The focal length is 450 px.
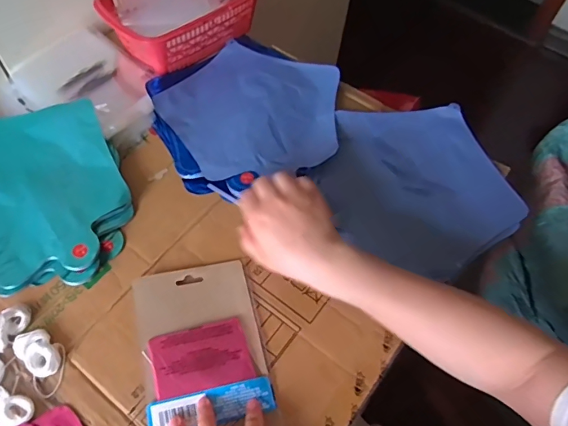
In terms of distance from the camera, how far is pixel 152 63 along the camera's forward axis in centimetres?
59.8

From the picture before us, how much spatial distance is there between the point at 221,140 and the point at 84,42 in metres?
0.282

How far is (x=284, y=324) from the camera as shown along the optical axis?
0.449 meters

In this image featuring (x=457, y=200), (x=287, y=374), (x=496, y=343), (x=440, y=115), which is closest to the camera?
(x=496, y=343)

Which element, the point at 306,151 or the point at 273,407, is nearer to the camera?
the point at 273,407

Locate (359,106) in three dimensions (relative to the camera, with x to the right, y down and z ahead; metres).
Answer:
(0.101, -0.144, 0.625)

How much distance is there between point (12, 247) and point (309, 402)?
1.130 feet

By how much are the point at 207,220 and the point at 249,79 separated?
225 millimetres

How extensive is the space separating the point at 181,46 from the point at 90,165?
20.8cm

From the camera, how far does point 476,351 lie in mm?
378

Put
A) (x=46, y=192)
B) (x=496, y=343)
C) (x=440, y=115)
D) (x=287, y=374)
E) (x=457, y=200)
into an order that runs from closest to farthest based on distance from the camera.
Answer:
(x=496, y=343) < (x=287, y=374) < (x=46, y=192) < (x=457, y=200) < (x=440, y=115)

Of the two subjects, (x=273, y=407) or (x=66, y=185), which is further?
(x=66, y=185)

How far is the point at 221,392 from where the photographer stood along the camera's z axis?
1.322ft

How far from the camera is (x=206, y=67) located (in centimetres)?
62.4

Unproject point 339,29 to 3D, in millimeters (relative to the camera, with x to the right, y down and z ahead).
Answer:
(176, -593, 1484)

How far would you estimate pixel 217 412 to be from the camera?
39.6cm

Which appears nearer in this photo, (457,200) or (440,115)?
(457,200)

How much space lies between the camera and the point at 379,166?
1.798ft

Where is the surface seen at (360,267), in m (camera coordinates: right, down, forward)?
(0.066, 0.047, 0.391)

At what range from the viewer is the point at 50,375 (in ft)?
1.306

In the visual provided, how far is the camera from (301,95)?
601mm

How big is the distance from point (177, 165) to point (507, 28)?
8.030 feet

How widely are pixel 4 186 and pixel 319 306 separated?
0.385 meters
